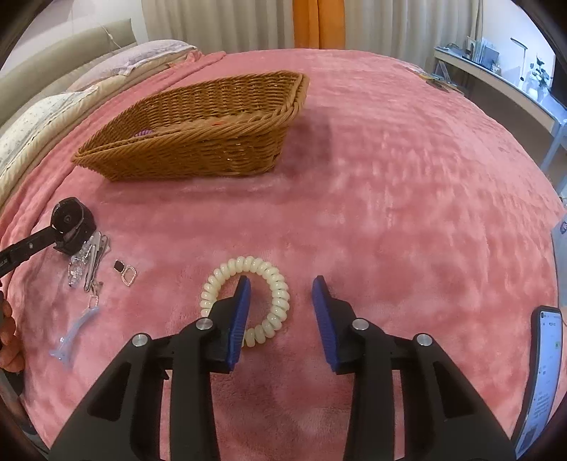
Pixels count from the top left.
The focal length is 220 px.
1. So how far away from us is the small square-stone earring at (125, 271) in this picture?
0.135 meters
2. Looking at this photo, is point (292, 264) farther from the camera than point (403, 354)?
yes
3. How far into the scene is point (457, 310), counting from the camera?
0.100 meters
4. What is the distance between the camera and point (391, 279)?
0.121 meters
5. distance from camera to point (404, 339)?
0.069 meters
